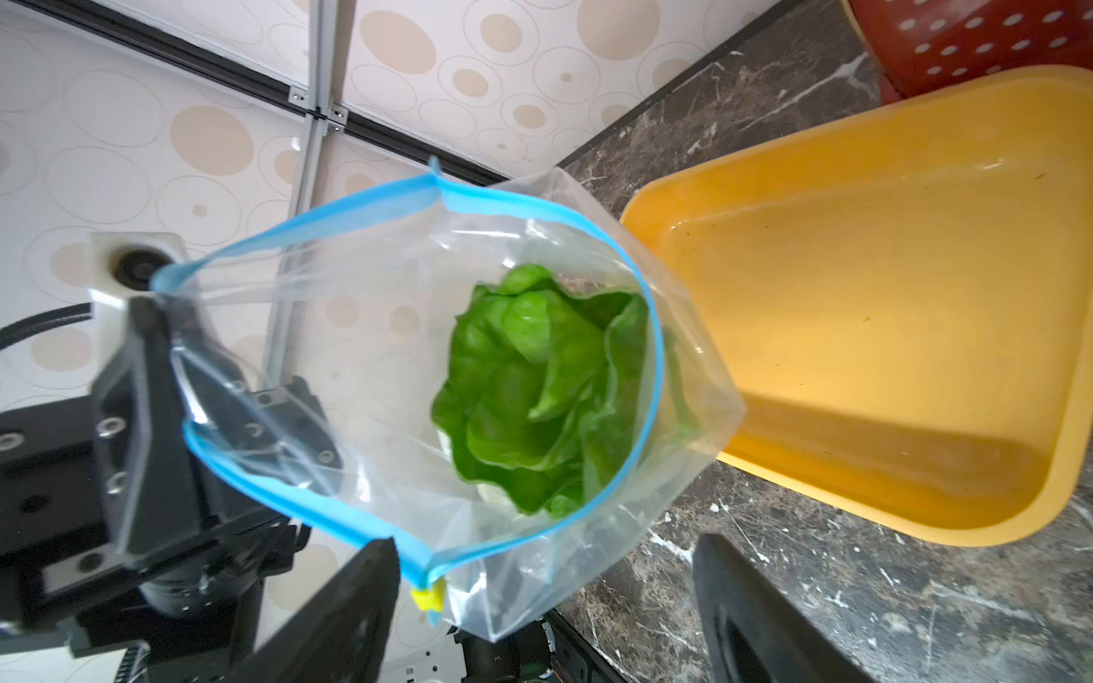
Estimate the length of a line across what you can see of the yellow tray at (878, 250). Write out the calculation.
Actual size ≈ 25.6 cm
Edges: (849, 118), (977, 545)
Size in the image = sqrt((977 - 849)^2 + (545 - 118)^2) = 446 px
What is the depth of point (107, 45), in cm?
56.7
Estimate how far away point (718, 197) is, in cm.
40.5
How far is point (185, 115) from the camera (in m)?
0.611
